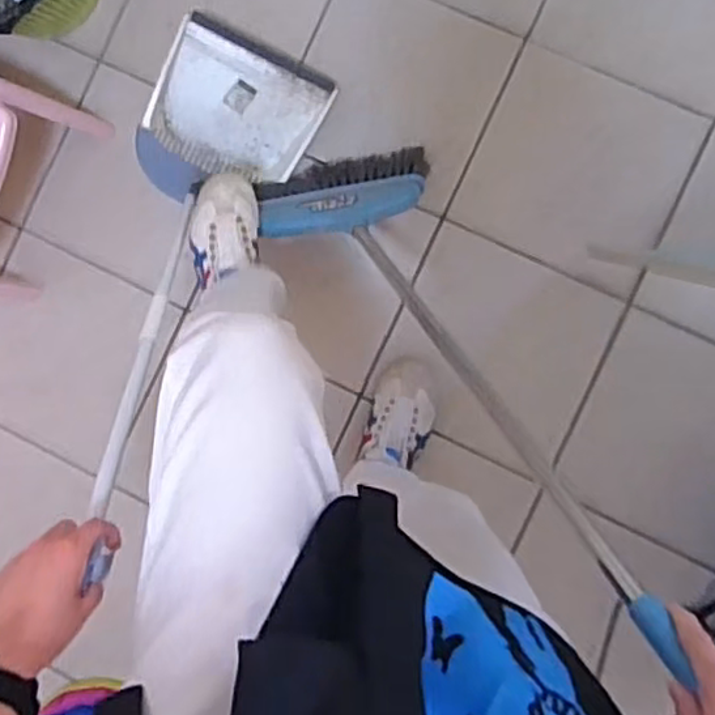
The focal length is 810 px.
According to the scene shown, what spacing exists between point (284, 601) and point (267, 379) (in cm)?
14.5

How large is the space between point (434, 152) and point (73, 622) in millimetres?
856

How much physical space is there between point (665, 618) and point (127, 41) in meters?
1.082

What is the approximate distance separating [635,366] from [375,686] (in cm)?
90.6

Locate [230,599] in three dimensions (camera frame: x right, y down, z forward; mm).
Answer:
(-83, 145, 545)

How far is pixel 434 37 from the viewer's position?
1.190 metres

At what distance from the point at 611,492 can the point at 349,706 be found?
894 millimetres

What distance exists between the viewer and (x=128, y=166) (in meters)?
1.258

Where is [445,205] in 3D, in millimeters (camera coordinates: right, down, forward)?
(132, -239, 1241)

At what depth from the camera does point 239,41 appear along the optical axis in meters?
1.123

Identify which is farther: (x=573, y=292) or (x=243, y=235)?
(x=573, y=292)

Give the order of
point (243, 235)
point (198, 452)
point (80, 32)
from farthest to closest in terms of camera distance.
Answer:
point (80, 32), point (243, 235), point (198, 452)

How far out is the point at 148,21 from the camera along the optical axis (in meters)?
1.213

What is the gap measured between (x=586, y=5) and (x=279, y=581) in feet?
3.295

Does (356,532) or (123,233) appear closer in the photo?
(356,532)

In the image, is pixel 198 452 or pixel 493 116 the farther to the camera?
pixel 493 116

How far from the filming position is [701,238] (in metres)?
1.267

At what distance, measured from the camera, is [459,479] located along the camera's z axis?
1.297m

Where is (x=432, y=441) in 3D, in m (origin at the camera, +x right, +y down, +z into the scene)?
(0.106, 0.113, 1.299)

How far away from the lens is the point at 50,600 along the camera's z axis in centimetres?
57.8

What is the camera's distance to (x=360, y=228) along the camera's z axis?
1.065 meters

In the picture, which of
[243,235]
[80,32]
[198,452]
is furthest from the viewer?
[80,32]

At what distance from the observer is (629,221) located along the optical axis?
1254 mm
